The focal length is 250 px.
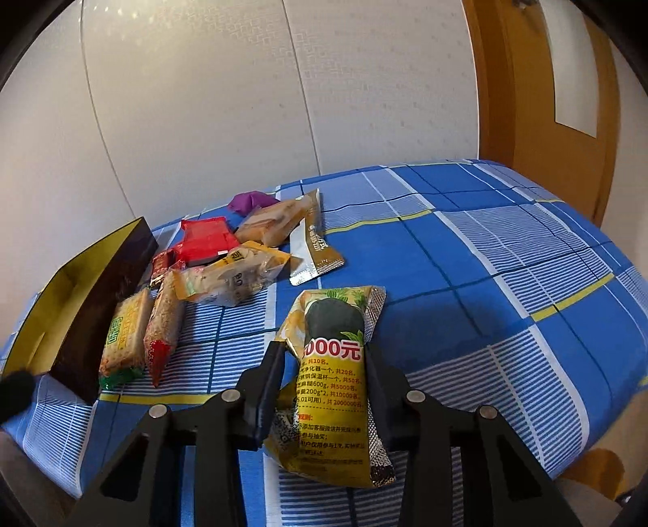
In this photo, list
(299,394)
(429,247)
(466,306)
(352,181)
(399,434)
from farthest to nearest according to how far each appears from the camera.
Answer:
(352,181) → (429,247) → (466,306) → (299,394) → (399,434)

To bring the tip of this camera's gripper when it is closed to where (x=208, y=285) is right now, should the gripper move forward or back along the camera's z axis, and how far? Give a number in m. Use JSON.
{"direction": "forward", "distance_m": 0.035}

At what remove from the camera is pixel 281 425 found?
8.8cm

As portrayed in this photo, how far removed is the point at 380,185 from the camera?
31.3 centimetres

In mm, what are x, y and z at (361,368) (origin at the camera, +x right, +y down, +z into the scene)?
(17, 37, 102)

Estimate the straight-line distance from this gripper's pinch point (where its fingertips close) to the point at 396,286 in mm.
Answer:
77

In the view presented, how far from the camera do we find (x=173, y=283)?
171 millimetres

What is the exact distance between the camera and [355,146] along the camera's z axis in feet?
1.322

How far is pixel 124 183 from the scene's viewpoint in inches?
13.89

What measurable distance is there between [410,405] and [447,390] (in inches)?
2.28

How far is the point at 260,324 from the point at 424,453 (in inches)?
5.50

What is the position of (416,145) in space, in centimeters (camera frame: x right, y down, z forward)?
(18.8, -26.9, 41.1)

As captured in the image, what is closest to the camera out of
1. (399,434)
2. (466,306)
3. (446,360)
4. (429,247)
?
(399,434)

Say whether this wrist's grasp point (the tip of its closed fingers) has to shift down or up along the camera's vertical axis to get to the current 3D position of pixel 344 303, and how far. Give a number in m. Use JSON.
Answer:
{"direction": "up", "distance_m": 0.026}

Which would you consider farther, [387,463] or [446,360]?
[446,360]

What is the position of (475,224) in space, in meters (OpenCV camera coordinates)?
(0.159, -0.060, 0.217)

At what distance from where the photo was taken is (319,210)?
0.874 ft

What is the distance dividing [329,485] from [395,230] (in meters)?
0.213

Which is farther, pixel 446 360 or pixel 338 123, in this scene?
pixel 338 123

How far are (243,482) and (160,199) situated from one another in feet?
1.613

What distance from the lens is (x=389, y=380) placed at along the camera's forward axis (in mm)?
86

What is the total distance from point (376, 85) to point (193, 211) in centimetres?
41.8

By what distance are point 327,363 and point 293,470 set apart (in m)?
0.049

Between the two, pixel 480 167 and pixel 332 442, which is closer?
pixel 332 442

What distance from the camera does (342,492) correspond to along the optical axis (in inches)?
3.27

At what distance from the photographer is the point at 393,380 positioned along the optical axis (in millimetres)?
86

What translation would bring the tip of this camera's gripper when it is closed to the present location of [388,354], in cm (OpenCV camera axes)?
(3.8, 0.6, 0.7)
